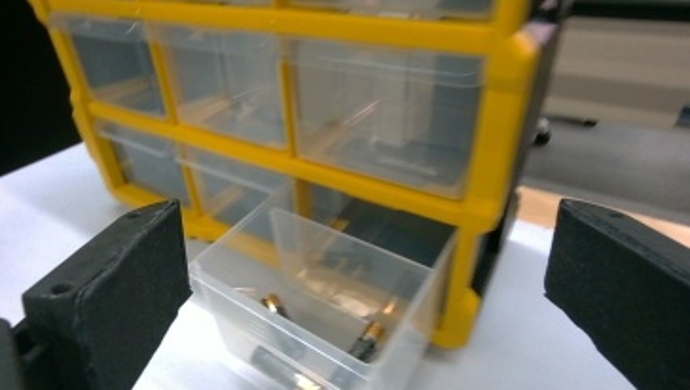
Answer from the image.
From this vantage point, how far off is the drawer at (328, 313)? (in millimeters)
303 millimeters.

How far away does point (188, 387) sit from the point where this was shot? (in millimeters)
270 millimeters.

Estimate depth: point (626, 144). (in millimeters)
1872 millimeters.

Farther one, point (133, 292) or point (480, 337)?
Point (480, 337).

